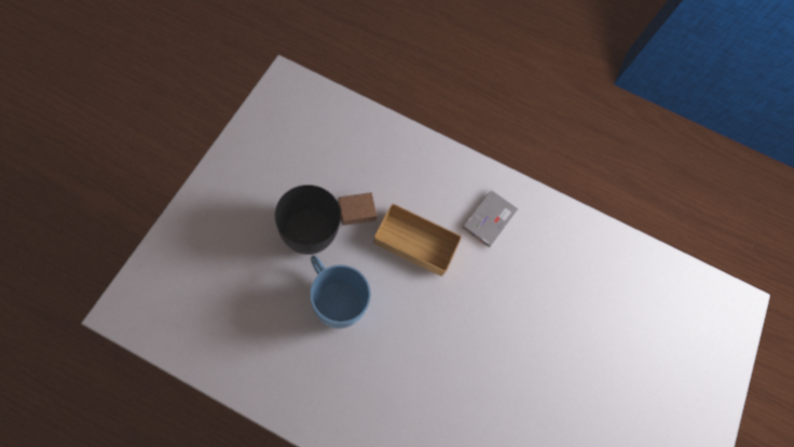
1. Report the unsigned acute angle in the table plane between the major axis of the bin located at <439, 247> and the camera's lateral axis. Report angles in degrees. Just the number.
25
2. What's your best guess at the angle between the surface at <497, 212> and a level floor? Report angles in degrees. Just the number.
0
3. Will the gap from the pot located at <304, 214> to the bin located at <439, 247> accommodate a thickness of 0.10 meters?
no
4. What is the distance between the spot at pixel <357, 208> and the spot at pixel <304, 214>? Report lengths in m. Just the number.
0.10
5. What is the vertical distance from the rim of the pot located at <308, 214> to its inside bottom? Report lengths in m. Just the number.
0.08
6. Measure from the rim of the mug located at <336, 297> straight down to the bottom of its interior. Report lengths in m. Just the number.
0.07
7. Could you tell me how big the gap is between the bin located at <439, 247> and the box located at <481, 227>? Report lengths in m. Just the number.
0.03
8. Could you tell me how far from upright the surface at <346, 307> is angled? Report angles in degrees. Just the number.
90
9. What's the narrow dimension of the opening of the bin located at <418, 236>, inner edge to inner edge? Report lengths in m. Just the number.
0.07
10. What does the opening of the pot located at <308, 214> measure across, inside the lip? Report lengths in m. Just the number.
0.11
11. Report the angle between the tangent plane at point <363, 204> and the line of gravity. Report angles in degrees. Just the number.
90
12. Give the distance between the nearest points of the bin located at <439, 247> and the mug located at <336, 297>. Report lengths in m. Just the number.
0.08
